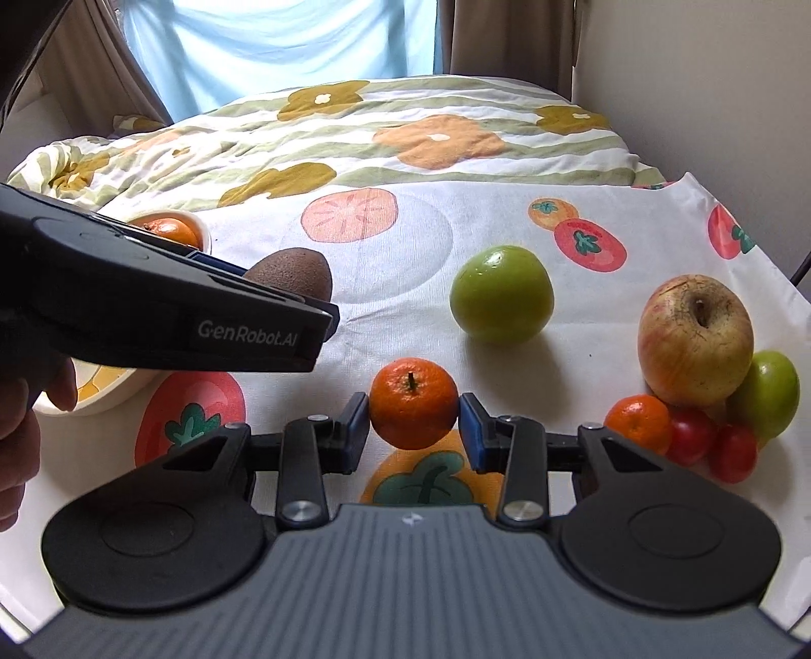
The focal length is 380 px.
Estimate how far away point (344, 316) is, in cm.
23.1
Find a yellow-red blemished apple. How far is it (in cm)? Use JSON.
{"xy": [695, 341], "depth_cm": 14.3}
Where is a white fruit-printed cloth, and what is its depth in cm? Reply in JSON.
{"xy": [405, 283], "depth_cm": 24.7}
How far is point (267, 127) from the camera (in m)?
0.920
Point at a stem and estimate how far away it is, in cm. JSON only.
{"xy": [411, 382], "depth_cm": 13.2}
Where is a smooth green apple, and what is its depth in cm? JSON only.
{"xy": [501, 294], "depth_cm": 18.5}
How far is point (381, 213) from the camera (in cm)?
30.0
